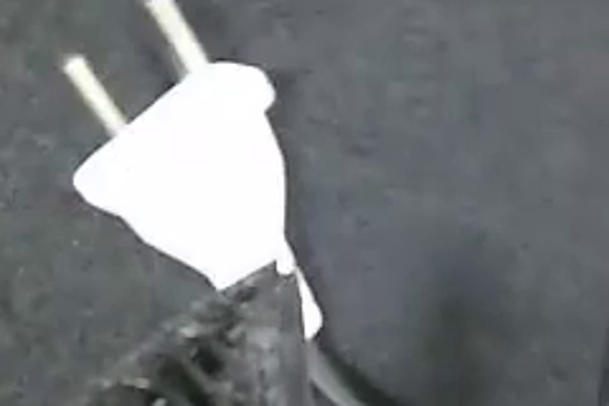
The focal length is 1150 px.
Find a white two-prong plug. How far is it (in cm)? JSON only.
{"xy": [194, 166], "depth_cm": 15.9}
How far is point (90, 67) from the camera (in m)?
0.152
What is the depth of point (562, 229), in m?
0.167
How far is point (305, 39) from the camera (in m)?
0.153
